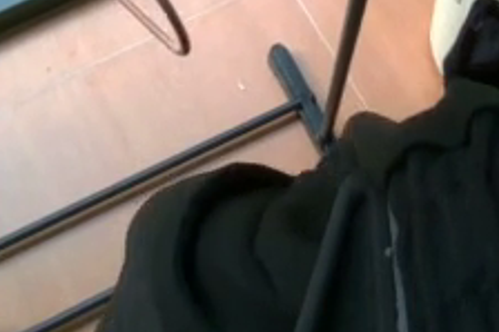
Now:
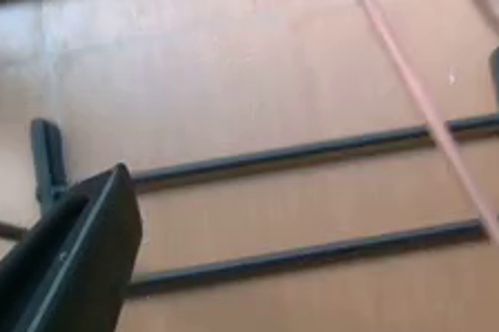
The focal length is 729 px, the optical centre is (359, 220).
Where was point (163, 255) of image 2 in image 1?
[28, 314]
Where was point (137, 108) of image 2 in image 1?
out of view
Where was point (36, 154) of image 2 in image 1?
out of view
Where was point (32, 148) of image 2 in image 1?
out of view
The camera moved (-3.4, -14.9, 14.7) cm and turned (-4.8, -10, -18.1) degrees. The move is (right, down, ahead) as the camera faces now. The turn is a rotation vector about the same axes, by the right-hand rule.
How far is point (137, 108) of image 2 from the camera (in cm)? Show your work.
Same point in image 1: out of view, so can't triangulate
Depth by eye: about 117.9 cm
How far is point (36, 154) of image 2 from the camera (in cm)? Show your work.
Same point in image 1: out of view, so can't triangulate
Depth by eye: about 113.3 cm
